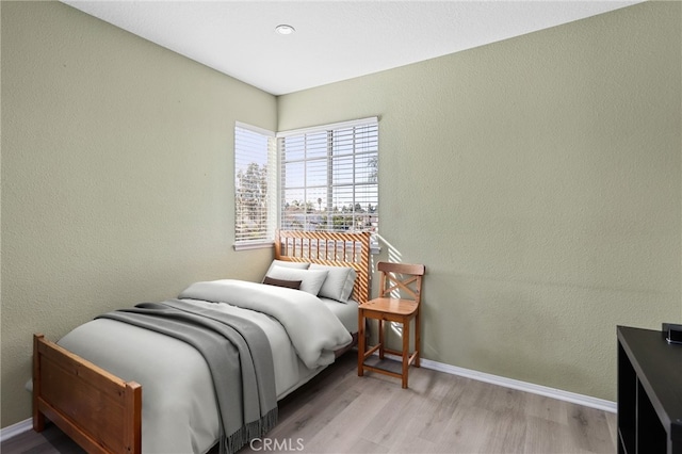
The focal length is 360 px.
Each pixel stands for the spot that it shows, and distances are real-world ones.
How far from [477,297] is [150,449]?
7.99 ft

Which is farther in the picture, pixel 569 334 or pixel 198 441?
pixel 569 334

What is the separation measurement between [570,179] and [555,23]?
1.13 metres

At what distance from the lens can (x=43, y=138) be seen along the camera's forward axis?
2.29 m

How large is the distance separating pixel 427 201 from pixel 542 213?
2.94 feet

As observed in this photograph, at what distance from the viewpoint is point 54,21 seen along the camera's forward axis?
7.65 ft

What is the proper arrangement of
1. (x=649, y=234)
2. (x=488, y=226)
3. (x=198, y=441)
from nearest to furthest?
(x=198, y=441) → (x=649, y=234) → (x=488, y=226)

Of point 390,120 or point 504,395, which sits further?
point 390,120

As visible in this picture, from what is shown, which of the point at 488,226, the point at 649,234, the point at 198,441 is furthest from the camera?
the point at 488,226

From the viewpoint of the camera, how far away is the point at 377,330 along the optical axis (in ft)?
11.5

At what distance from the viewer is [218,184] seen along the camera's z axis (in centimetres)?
347

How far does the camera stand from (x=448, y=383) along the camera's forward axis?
9.48ft

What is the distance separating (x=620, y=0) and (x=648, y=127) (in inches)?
33.0

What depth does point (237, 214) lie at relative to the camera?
370 centimetres

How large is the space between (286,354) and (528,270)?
6.27ft

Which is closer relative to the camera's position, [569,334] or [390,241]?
[569,334]

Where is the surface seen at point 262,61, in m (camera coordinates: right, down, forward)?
(-0.70, -1.48, 3.21)

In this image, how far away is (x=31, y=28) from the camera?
2.23m

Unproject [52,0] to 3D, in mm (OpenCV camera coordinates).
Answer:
(-1861, -1462, 2324)

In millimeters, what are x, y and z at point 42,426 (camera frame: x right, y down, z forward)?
(-1836, 1227, 2211)

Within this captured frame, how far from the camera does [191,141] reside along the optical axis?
3.20 m

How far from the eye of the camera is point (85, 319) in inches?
99.0

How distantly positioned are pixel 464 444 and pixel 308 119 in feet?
10.5
